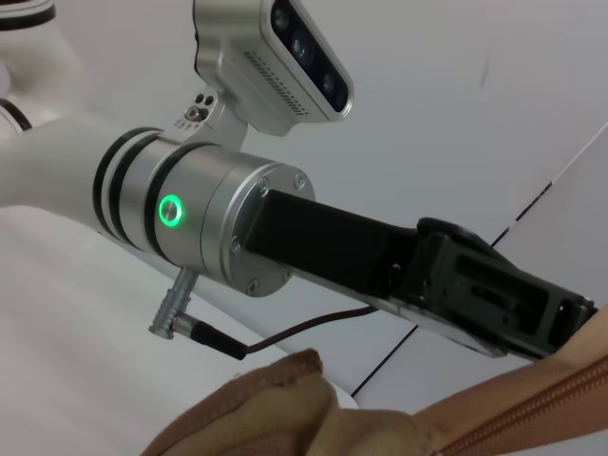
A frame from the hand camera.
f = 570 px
- Let me know the depth of the spot at [133, 361]. Answer in inches.
= 21.8
- The spot at [199, 155] to the spot at [275, 68], how far, in inches?
= 1.6
- Can you tell if the spot at [275, 68] is more than 3 inches away from the camera? (Y/N)
= Y.
- Check which of the spot at [218, 255] and the spot at [85, 422] is farther from the camera.
= spot at [85, 422]
